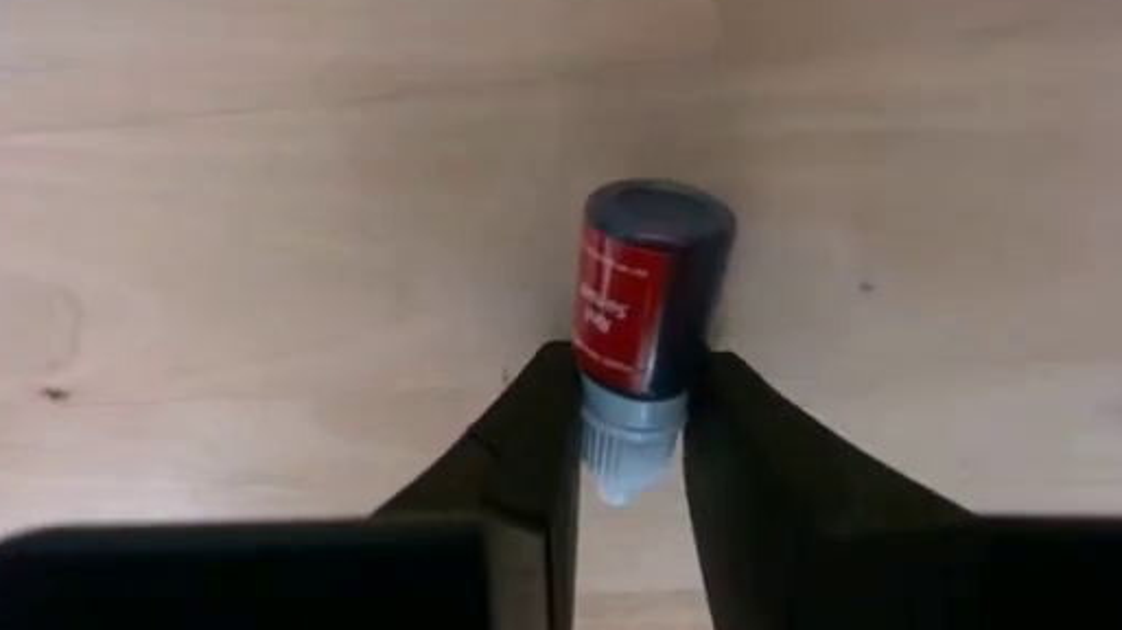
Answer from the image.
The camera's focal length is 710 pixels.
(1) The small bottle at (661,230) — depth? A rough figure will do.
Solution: 81 mm
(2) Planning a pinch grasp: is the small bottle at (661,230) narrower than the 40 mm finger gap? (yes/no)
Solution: yes
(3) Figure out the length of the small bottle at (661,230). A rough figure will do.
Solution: 44 mm
